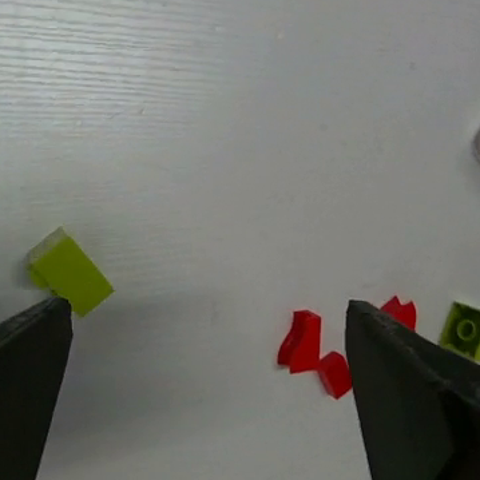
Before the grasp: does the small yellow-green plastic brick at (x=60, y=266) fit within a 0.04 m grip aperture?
Yep
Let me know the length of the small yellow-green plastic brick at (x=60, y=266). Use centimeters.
~3.7 cm
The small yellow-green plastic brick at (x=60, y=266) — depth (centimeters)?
~22.2 cm
